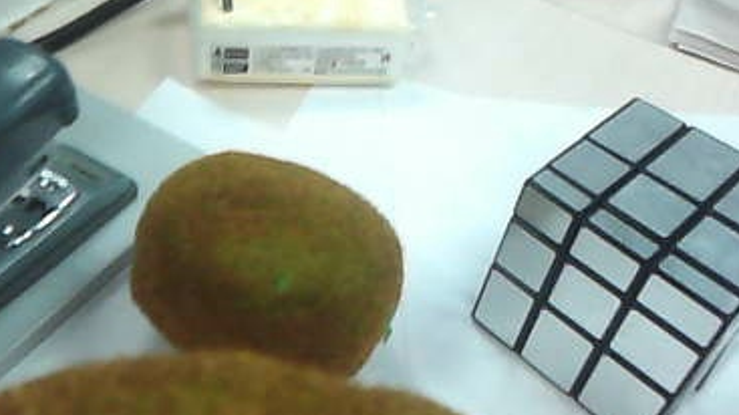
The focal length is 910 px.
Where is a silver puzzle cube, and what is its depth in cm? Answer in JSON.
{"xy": [645, 244], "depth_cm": 21.7}
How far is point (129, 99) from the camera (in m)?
0.323
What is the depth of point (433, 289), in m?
0.275
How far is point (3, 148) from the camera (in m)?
0.229
